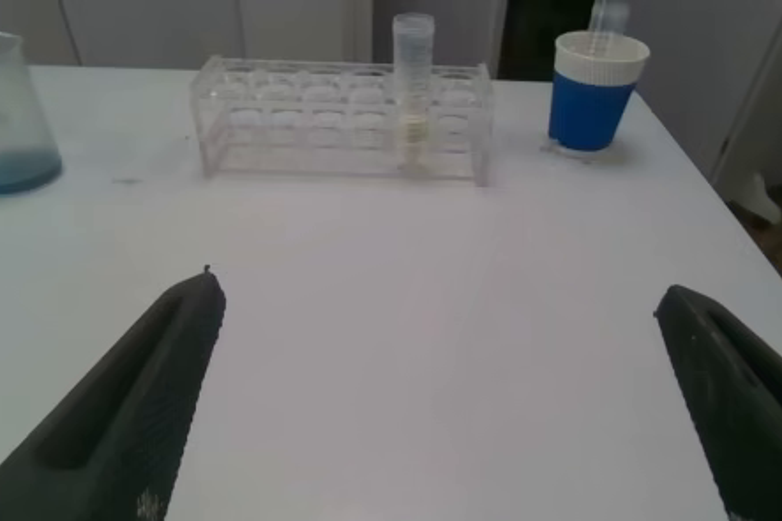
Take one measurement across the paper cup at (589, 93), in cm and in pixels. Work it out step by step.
True size ≈ 6.3 cm
Endpoints: (554, 90), (629, 97)
Size in pixels = sqrt((629 - 554)^2 + (97 - 90)^2) = 75 px
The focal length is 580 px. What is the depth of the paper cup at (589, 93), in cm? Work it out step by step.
Depth = focal length * true size / size in pixels = 580 * 6.3 / 75 = 48.7 cm
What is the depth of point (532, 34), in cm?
170.9
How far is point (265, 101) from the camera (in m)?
0.448
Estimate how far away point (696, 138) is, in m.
1.546
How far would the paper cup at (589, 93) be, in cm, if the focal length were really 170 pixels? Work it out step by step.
Depth = focal length * true size / size in pixels = 170 * 6.3 / 75 = 14.3 cm
